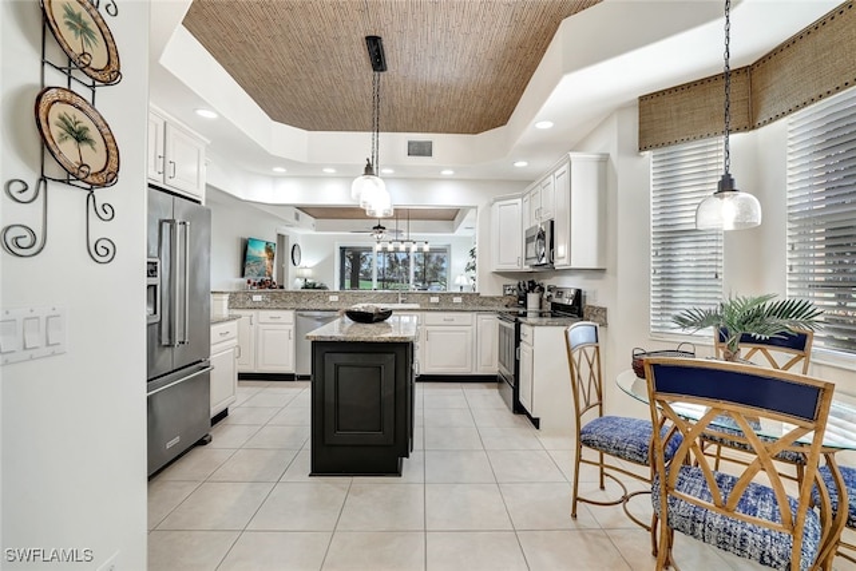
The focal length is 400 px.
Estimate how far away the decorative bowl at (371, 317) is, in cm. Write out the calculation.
Endpoints: (345, 315), (392, 314)
True span ≈ 35.6 cm
Span in pixels = √((392 - 345)² + (315 - 314)²) = 47 px
Depth = focal length × true span / span in pixels = 400 × 35.6 / 47 = 303.0 cm
